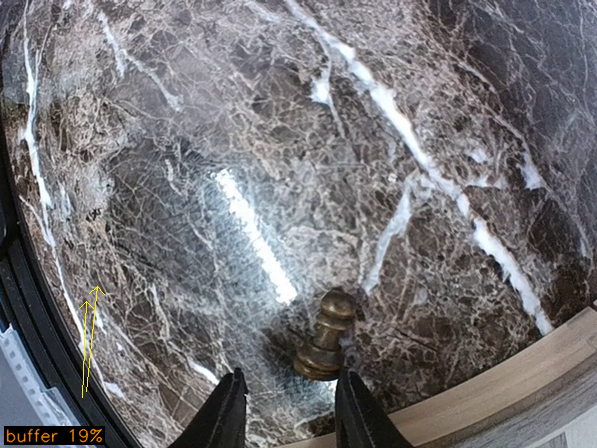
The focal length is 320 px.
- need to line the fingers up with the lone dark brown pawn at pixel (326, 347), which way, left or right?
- Right
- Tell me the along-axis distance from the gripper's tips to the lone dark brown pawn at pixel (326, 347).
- Around 0.4 inches
